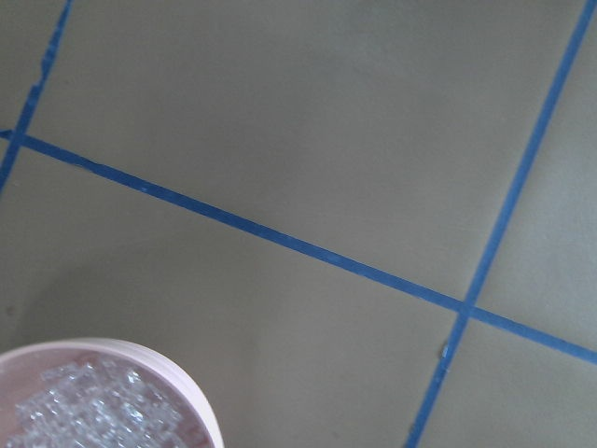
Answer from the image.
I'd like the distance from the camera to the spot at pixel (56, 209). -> 36.0 cm.
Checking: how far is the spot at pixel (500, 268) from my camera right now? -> 36.8 cm.
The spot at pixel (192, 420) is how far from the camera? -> 32.3 cm.
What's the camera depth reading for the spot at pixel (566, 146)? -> 36.7 cm.
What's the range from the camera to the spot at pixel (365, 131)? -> 36.3 cm.
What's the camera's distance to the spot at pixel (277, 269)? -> 36.5 cm.
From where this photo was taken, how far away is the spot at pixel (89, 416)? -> 31.6 cm.
